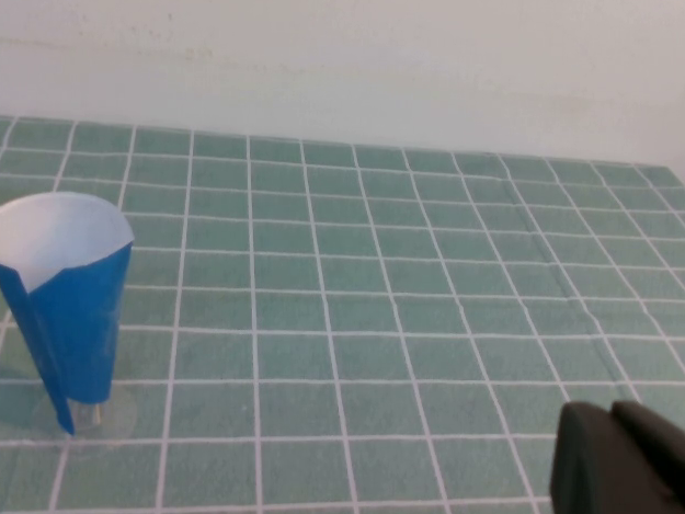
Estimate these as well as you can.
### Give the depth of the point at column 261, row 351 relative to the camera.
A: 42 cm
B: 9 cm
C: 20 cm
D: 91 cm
A

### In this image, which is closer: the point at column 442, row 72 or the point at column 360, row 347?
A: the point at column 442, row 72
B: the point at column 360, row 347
B

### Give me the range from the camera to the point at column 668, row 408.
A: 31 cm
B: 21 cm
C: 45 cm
C

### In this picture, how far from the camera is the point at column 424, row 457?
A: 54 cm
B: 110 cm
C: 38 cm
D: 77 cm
C

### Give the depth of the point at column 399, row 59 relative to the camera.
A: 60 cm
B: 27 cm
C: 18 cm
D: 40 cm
A

